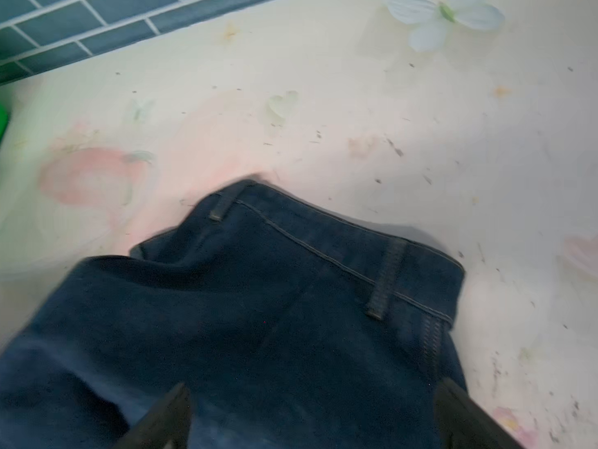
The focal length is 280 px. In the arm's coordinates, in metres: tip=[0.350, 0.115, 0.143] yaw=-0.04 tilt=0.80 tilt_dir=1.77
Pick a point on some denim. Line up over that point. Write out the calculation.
Denim: at (292, 310)
Going straight down, the gripper lands at: (348, 354)
Offset right in the picture ~ -0.035 m
Offset up in the picture ~ 0.031 m
Picture right, in the arm's axes = (cos(yaw), sin(yaw)) = (cos(-0.04), sin(-0.04)) = (0.999, -0.040)
Picture up, in the arm's axes = (-sin(yaw), cos(yaw)) = (0.040, 0.999)
Move = offset right * picture right + offset up * picture up = -0.035 * (0.999, -0.040) + 0.031 * (0.040, 0.999) = (-0.034, 0.032) m
New position = tip + move = (0.350, 0.115) + (-0.034, 0.032) = (0.316, 0.147) m
Length of the move = sqrt((-0.034)**2 + 0.032**2) = 0.047 m
Already lined up (within 0.02 m)? 0.047 >= 0.02, so no
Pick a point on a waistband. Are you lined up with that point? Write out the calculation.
Waistband: at (412, 272)
Going straight down, the gripper lands at: (348, 354)
Offset right in the picture ~ 0.054 m
Offset up in the picture ~ 0.058 m
Picture right, in the arm's axes = (cos(yaw), sin(yaw)) = (cos(-0.04), sin(-0.04)) = (0.999, -0.040)
Picture up, in the arm's axes = (-sin(yaw), cos(yaw)) = (0.040, 0.999)
Move = offset right * picture right + offset up * picture up = 0.054 * (0.999, -0.040) + 0.058 * (0.040, 0.999) = (0.056, 0.056) m
New position = tip + move = (0.350, 0.115) + (0.056, 0.056) = (0.406, 0.171) m
Length of the move = sqrt(0.056**2 + 0.056**2) = 0.079 m
Lined up (within 0.02 m)? 0.079 >= 0.02, so no
